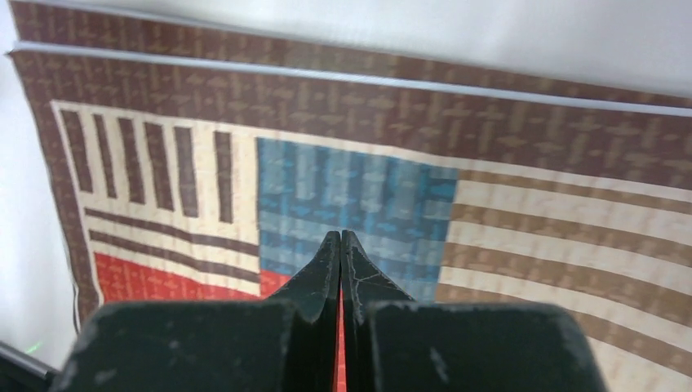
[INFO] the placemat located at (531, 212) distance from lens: 16.0 cm
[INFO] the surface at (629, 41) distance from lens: 13.2 cm
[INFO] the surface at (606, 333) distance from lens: 16.9 cm
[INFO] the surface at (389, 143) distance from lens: 16.9 cm
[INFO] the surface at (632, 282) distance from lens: 15.8 cm
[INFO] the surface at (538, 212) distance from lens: 16.0 cm
